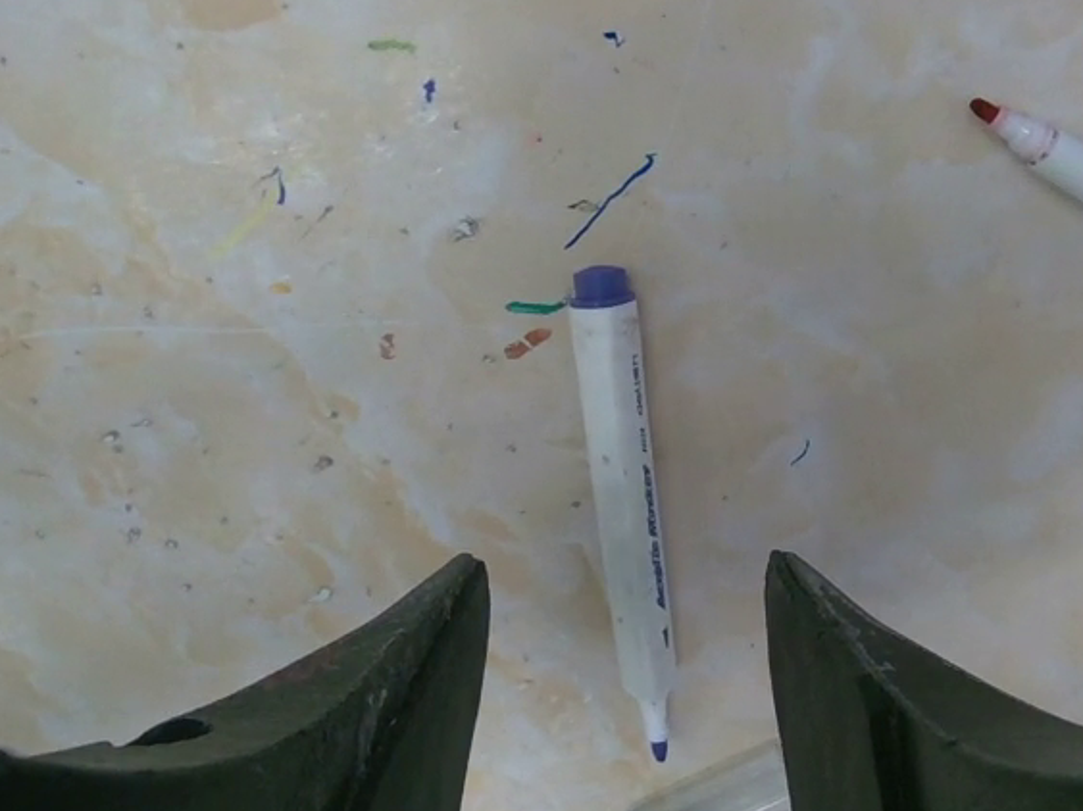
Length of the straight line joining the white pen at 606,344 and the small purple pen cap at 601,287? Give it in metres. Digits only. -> 0.011
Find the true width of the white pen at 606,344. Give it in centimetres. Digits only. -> 1.3
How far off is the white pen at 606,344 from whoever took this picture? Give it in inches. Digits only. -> 6.3
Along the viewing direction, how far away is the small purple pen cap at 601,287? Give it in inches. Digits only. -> 6.3
